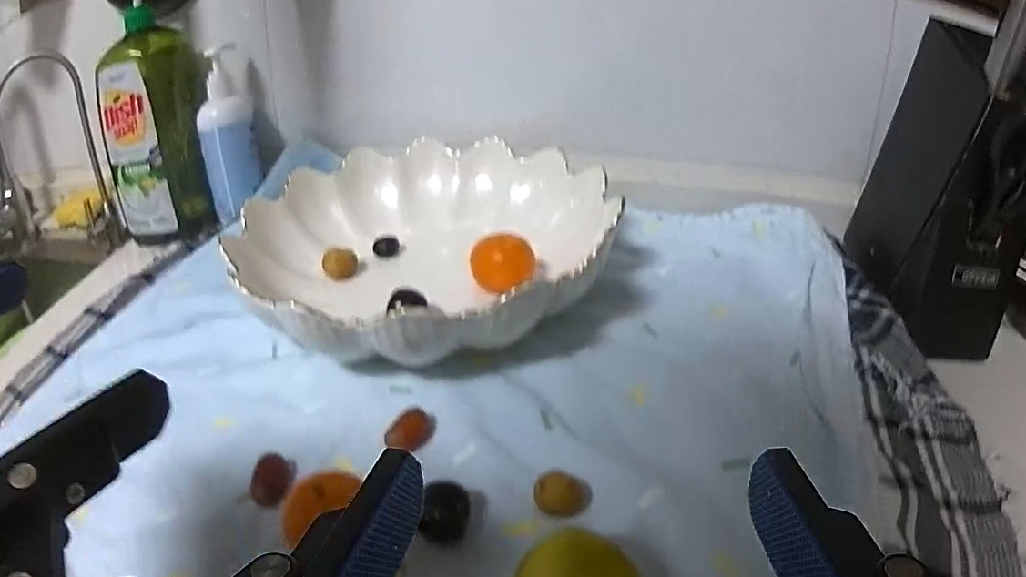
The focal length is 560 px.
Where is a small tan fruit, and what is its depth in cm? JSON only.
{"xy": [561, 491], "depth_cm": 24.1}
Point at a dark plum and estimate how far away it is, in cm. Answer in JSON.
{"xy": [443, 511], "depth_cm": 22.5}
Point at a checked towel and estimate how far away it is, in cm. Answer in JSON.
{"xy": [923, 449], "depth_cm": 28.1}
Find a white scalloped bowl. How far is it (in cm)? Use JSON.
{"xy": [568, 211], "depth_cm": 43.6}
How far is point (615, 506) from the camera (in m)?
0.25
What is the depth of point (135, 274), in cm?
39.8
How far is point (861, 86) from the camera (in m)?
0.44
